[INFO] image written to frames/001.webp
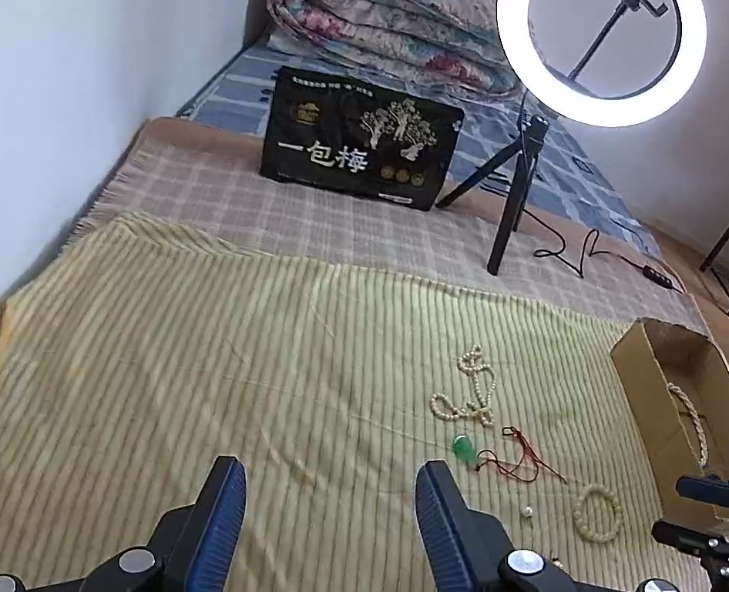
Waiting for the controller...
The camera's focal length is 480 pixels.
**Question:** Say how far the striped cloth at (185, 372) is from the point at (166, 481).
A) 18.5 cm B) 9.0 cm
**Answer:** B) 9.0 cm

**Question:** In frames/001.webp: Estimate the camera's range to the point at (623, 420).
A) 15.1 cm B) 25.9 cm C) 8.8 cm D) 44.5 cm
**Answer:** D) 44.5 cm

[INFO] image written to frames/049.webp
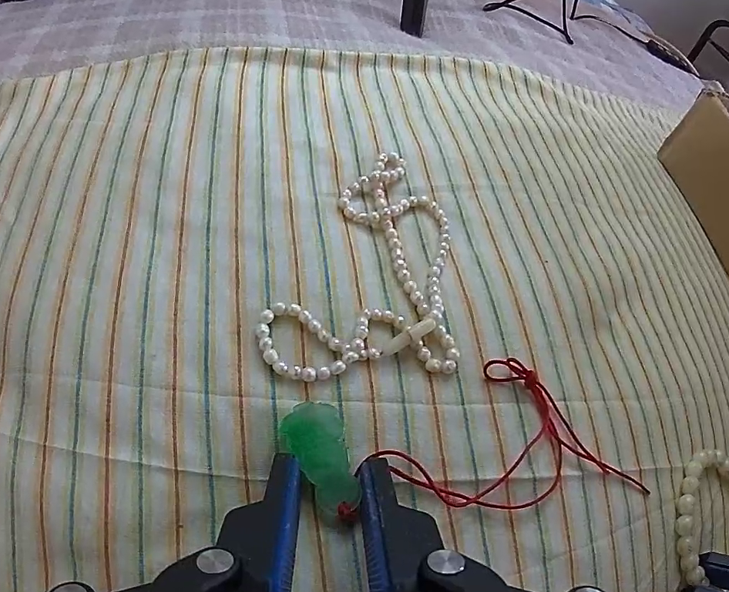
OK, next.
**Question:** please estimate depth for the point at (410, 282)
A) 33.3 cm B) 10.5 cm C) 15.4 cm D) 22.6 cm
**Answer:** C) 15.4 cm

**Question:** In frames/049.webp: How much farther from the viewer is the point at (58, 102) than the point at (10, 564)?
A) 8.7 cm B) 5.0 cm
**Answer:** A) 8.7 cm

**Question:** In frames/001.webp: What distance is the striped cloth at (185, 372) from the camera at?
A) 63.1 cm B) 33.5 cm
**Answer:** B) 33.5 cm

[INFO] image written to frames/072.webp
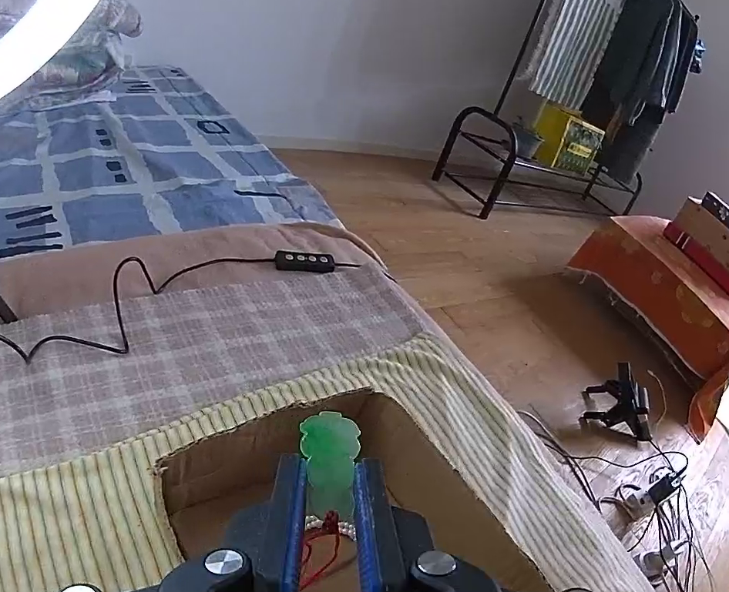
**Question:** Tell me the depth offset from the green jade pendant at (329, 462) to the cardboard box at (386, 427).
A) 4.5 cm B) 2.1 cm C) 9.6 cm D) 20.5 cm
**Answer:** D) 20.5 cm

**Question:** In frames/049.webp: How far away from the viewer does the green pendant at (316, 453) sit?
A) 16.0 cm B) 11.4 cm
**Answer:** B) 11.4 cm

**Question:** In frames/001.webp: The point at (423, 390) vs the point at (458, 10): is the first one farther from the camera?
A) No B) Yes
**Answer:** A) No

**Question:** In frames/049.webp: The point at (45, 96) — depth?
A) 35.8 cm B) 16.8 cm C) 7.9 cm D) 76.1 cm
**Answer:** B) 16.8 cm

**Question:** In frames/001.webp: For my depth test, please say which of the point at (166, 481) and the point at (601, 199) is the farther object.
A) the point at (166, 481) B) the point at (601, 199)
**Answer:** B) the point at (601, 199)

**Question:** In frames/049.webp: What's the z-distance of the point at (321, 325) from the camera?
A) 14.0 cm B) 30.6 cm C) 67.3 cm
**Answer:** A) 14.0 cm

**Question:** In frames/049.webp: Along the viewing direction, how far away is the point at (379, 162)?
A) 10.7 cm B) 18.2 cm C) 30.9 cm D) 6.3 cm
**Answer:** B) 18.2 cm

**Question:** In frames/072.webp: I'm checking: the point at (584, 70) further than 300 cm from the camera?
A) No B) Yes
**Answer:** A) No

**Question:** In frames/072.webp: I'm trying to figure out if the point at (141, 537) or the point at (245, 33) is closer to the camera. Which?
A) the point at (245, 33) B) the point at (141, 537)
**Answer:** B) the point at (141, 537)

